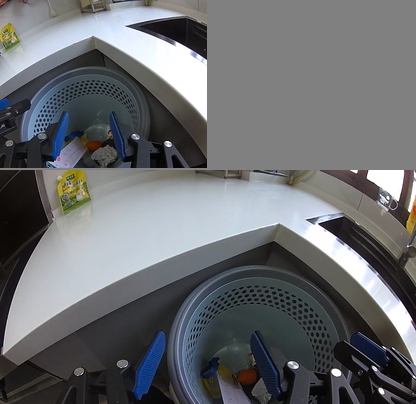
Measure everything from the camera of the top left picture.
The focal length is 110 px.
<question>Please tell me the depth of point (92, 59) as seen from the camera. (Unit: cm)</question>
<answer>30.1 cm</answer>
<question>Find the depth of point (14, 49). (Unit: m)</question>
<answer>0.468 m</answer>
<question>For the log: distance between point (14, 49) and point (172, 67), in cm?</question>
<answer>70.9 cm</answer>
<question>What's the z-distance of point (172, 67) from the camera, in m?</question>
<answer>0.130 m</answer>
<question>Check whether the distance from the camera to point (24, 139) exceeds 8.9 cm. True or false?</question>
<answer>true</answer>
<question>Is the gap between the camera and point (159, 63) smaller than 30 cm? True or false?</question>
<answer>true</answer>
